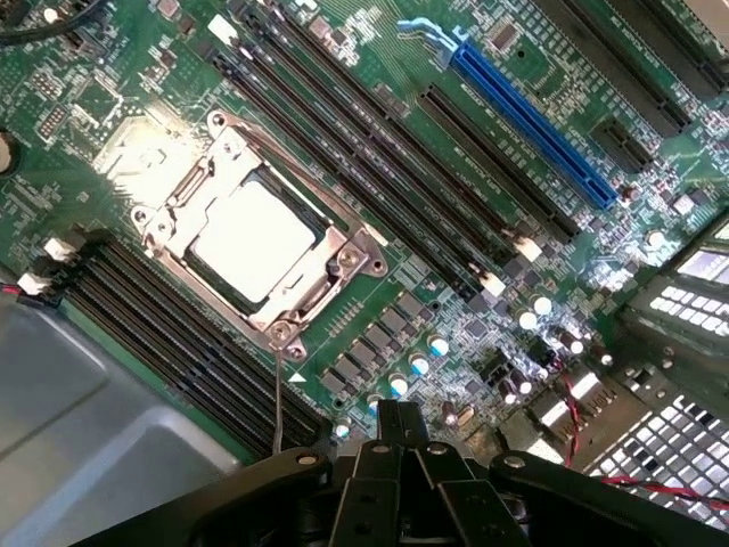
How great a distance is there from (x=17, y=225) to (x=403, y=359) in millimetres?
191

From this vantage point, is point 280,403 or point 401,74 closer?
point 401,74

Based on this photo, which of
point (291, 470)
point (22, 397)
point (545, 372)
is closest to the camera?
point (291, 470)

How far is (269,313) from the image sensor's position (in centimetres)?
20.1

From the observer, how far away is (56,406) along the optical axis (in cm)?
17.6

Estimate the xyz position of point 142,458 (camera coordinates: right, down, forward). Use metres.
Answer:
(-0.095, 0.078, 0.192)

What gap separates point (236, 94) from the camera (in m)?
0.193

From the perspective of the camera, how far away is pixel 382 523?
0.074 meters

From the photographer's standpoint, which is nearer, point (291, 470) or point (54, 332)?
point (291, 470)

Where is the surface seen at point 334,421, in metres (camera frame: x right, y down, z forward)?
(-0.015, 0.070, 0.220)

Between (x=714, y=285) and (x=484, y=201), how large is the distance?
0.308ft

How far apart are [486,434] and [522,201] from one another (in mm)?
112

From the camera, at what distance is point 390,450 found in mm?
108

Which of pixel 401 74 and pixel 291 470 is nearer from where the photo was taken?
pixel 291 470

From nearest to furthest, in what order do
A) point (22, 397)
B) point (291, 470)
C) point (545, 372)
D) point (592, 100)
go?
point (291, 470) → point (22, 397) → point (592, 100) → point (545, 372)

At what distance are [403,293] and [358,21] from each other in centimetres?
11.8

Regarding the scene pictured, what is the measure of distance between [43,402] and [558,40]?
0.254 m

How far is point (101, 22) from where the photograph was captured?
189mm

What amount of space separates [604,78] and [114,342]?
25.1 cm

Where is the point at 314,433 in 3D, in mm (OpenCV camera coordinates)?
(-24, 74, 215)

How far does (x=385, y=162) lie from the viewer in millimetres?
195

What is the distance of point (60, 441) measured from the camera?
16.6 cm

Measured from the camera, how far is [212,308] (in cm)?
21.1
